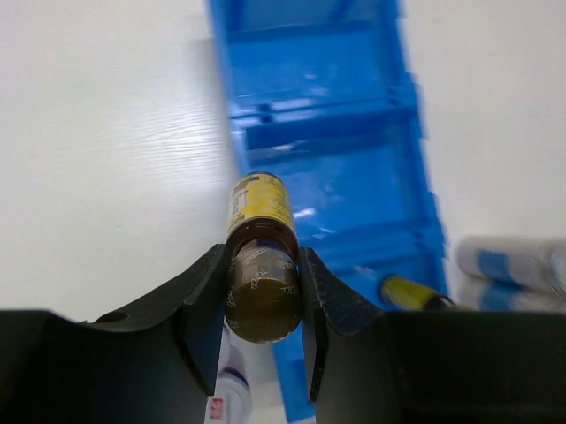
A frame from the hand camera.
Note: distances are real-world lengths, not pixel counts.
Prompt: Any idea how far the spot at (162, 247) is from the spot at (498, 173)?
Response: 48.0cm

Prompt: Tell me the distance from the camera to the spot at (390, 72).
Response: 43.9cm

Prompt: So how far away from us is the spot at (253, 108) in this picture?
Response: 33.4cm

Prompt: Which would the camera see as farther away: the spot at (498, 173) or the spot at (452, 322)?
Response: The spot at (498, 173)

